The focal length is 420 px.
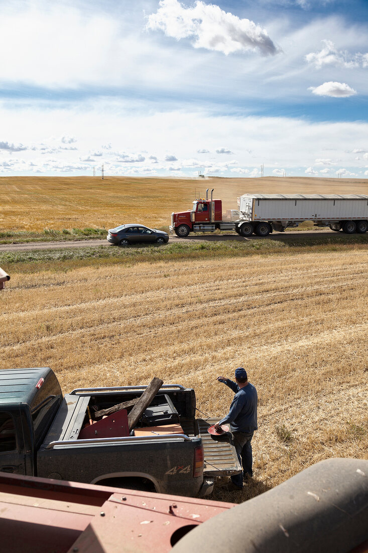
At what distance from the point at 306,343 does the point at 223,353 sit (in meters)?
2.19

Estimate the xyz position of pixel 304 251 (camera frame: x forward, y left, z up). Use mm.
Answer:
(24109, -7000, 1438)

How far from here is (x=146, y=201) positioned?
7169 cm

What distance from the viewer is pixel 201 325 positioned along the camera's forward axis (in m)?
11.9

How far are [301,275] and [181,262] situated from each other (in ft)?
19.9

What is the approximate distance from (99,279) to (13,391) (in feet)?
41.9

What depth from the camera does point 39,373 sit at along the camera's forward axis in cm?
541

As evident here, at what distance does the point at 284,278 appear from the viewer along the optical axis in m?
17.1

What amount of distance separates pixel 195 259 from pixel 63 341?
39.2 feet

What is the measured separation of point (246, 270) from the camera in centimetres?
1867

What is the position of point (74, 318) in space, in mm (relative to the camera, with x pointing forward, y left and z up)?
(12695, 3349, -1277)

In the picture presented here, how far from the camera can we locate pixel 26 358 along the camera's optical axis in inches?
388

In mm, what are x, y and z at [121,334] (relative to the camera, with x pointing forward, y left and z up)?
(11391, 1715, -1585)

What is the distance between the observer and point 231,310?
13.3m

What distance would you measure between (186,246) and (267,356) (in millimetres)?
16584

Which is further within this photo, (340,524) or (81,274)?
(81,274)

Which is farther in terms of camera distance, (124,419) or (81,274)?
(81,274)

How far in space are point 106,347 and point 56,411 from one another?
5044mm

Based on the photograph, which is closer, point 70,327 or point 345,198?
point 70,327

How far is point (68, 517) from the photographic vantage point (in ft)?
8.61

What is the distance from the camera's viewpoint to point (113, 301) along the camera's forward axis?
1438 centimetres

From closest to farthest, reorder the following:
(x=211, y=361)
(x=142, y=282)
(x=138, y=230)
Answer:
(x=211, y=361) < (x=142, y=282) < (x=138, y=230)

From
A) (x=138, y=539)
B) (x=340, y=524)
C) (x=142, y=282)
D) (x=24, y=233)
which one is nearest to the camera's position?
(x=340, y=524)
